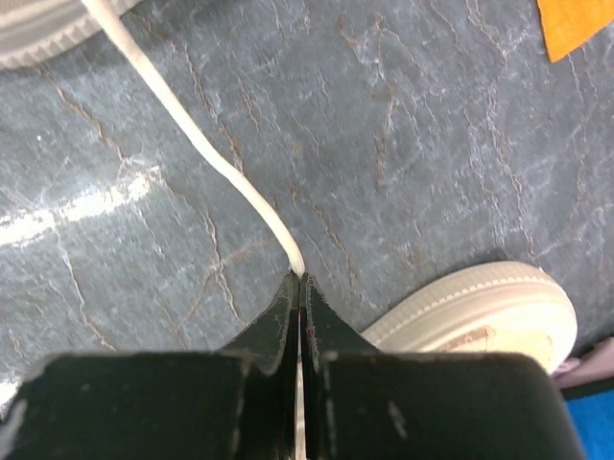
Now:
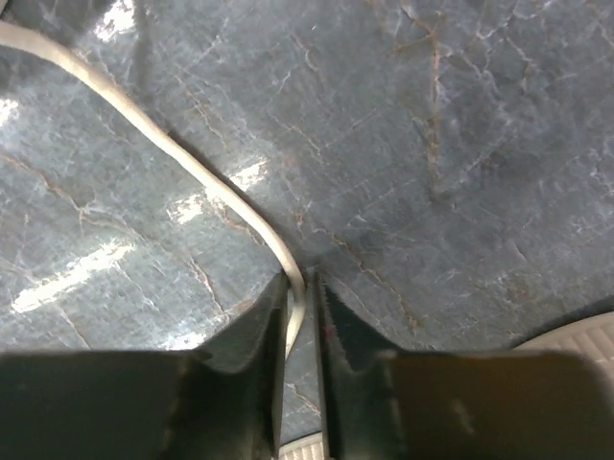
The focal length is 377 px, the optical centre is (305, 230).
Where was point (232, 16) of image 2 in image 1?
[285, 50]
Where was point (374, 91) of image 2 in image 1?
[356, 115]
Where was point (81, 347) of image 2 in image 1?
[69, 293]
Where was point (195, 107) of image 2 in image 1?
[244, 100]
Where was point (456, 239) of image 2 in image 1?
[386, 216]
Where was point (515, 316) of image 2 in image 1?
[411, 274]
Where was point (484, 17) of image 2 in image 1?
[416, 89]
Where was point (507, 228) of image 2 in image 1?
[413, 213]
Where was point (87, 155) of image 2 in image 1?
[147, 117]
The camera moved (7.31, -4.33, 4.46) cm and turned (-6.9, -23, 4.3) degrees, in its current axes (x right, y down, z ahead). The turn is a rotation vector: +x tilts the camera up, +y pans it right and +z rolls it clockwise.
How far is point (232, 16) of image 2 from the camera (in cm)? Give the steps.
In image 1: (285, 50)
Lens distortion: small
Corrected for the turn = (285, 50) rotated by (6.9, 23, -4.3) degrees = (428, -26)
Disparity in x = 428 - 232 = 196 px
Pixels from centre = 428 - 305 = 123 px
Depth = (focal length * move right - pixels from centre * move ahead) / disparity = (377 * 7.31 - 123 * 4.46) / 196 = (2755.87 - 548.58) / 196 = 2207.29 / 196 = 11.3 cm
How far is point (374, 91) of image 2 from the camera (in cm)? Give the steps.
In image 1: (356, 115)
Lens distortion: small
Corrected for the turn = (356, 115) rotated by (6.9, 23, -4.3) degrees = (523, 30)
Disparity in x = 523 - 374 = 149 px
Pixels from centre = 523 - 305 = 218 px
Depth = (focal length * move right - pixels from centre * move ahead) / disparity = (377 * 7.31 - 218 * 4.46) / 149 = (2755.87 - 972.28) / 149 = 1783.59 / 149 = 12.0 cm
